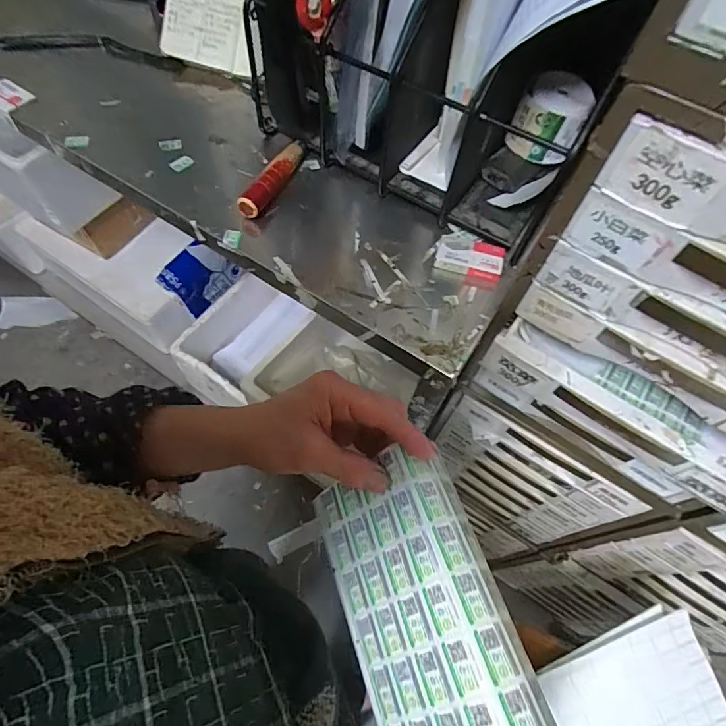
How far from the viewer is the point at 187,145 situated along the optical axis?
55.8 cm

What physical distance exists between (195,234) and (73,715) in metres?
0.446

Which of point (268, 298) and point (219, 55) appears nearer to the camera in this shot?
point (219, 55)

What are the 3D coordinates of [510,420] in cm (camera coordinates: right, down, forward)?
(19.8, 7.8, 60.9)

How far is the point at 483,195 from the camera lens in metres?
0.517

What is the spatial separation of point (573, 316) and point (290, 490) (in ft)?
3.436

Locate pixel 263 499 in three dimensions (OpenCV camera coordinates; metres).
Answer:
(-0.283, 0.386, 1.283)

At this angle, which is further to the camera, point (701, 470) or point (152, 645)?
point (701, 470)

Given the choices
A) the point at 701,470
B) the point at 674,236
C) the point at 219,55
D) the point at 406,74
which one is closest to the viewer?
the point at 674,236

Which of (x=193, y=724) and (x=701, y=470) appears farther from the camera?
(x=701, y=470)

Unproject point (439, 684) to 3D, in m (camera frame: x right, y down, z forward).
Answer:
(0.041, 0.174, 0.244)

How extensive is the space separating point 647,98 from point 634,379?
297 mm

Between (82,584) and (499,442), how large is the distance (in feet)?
1.816

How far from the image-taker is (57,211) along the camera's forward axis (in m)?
1.041

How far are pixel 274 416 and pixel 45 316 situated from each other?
5.160 ft

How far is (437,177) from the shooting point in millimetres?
532

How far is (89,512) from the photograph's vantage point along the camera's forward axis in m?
0.241

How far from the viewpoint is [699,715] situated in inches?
20.65

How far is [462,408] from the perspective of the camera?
26.19 inches

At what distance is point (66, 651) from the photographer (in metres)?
0.177

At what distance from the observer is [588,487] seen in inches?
24.15

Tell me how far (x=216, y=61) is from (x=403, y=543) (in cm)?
66.4

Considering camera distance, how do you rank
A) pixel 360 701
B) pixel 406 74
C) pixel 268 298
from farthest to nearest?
pixel 268 298, pixel 360 701, pixel 406 74
